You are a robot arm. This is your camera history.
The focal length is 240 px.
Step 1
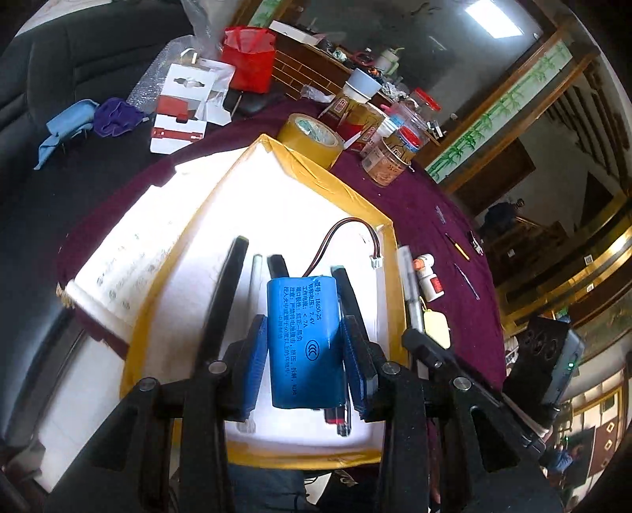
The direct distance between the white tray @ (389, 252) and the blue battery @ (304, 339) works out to 24.8 centimeters.
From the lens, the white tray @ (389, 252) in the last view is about 32.3 centimeters away.
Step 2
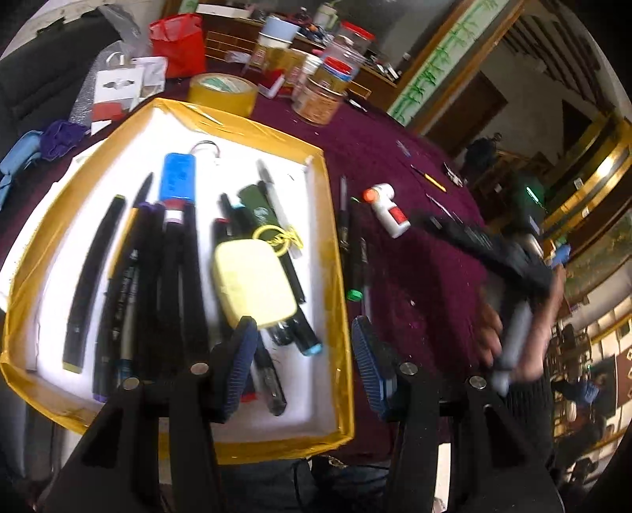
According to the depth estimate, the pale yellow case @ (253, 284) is 15.7 centimeters from the camera.
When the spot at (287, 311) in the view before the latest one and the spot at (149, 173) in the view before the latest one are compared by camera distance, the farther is the spot at (149, 173) in the view before the latest one.
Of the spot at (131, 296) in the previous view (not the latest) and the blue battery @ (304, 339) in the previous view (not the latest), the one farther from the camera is the spot at (131, 296) in the previous view (not the latest).
